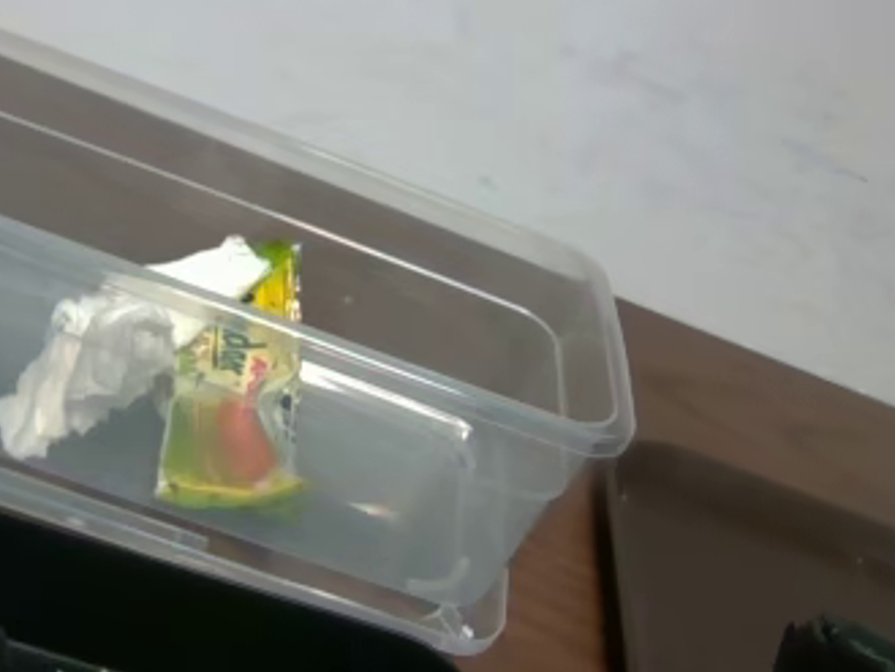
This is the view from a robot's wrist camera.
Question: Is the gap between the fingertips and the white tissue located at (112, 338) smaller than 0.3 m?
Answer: Yep.

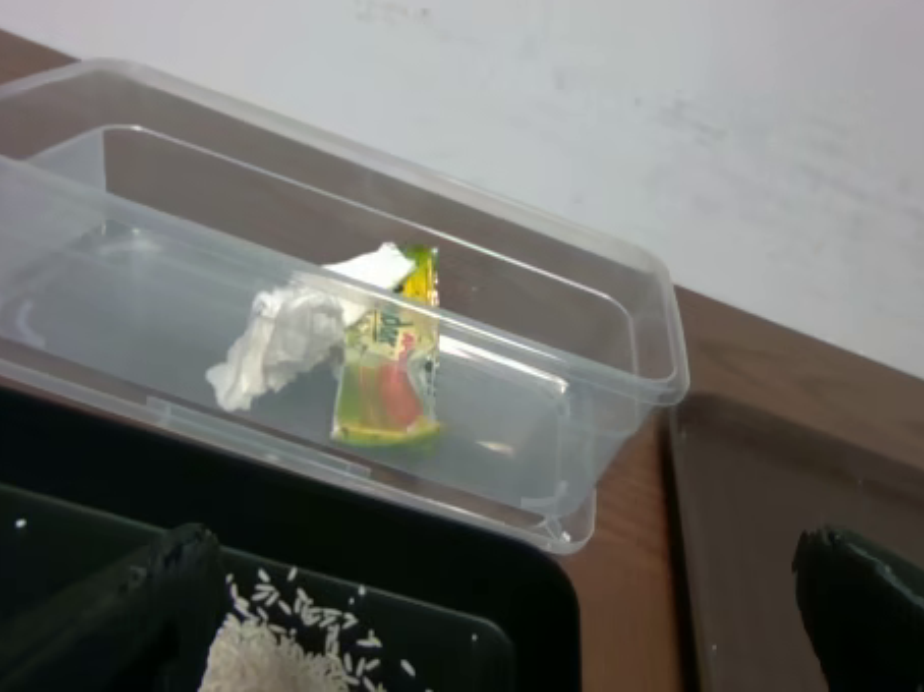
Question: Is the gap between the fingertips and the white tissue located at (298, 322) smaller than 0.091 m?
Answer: Nope.

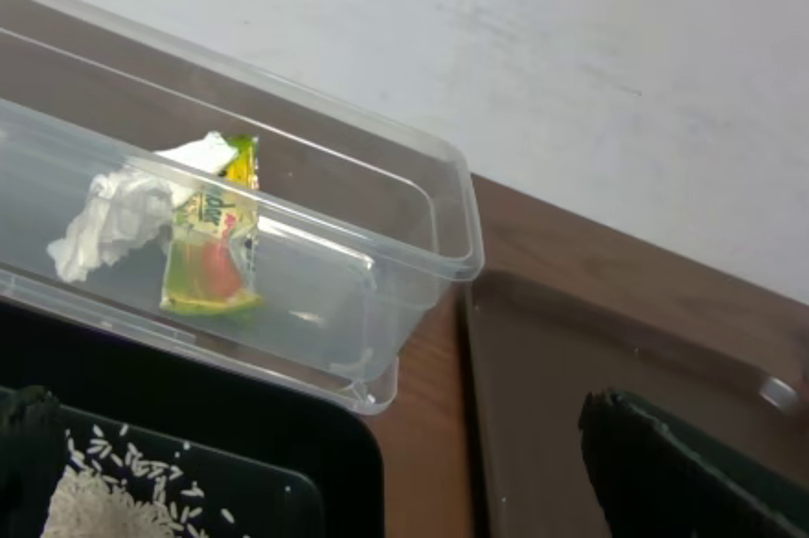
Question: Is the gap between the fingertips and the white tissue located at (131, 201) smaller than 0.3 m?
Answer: Yep.

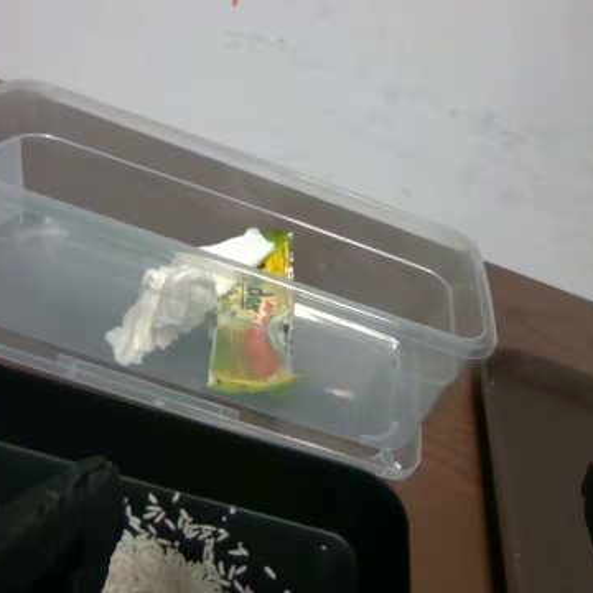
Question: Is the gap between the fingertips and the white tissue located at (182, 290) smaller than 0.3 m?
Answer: Yep.

